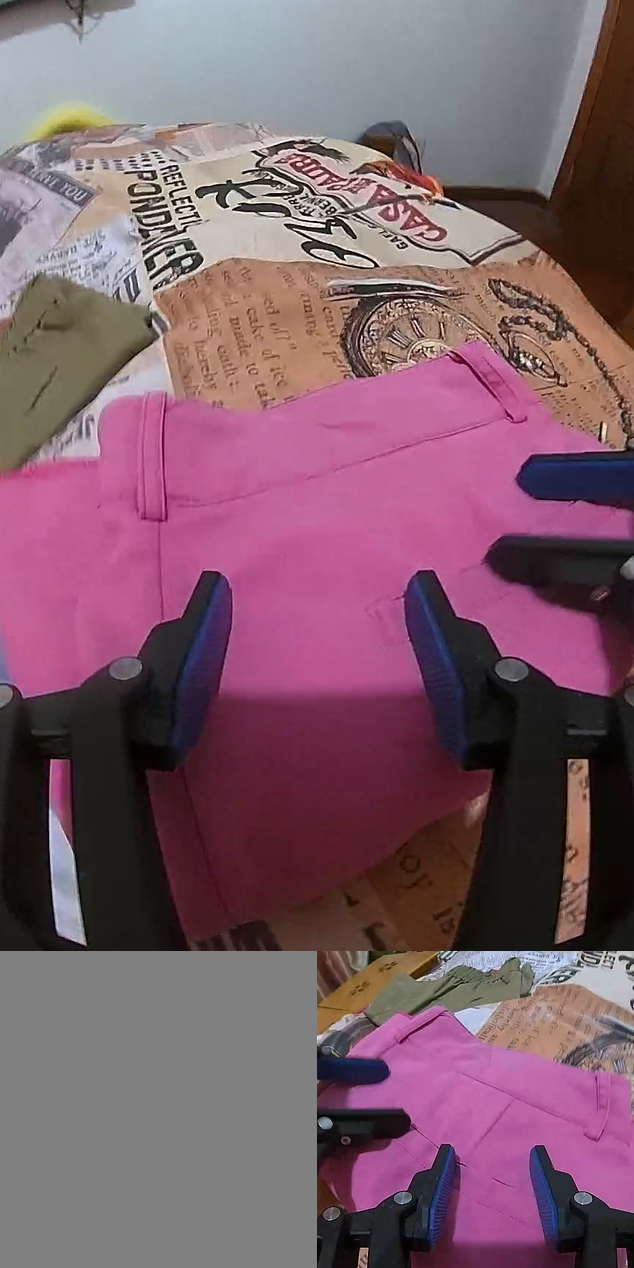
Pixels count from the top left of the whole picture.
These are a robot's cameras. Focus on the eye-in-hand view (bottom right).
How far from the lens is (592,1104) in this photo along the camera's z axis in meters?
0.14

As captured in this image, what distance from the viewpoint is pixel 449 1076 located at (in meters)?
0.16

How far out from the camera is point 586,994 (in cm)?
23.0

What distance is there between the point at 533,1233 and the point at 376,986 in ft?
2.44

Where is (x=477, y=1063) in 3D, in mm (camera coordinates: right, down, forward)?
(1, -32, 164)

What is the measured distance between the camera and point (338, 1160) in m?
0.13

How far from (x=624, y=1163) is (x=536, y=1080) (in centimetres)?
7.6

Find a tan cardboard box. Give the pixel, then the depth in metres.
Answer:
(380, 979), 0.635 metres

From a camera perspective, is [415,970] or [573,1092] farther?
[415,970]

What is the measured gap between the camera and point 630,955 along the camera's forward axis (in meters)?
0.34

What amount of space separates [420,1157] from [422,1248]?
67 mm

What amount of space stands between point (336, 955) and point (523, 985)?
160.4 centimetres

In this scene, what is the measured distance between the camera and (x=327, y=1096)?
168 mm

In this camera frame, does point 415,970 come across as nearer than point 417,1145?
No

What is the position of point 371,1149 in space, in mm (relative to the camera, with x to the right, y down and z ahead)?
(-63, 25, 136)

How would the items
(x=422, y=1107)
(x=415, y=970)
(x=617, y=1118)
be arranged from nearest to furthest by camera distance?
(x=617, y=1118), (x=422, y=1107), (x=415, y=970)

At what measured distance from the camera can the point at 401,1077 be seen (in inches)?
6.42

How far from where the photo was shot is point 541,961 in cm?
42.3
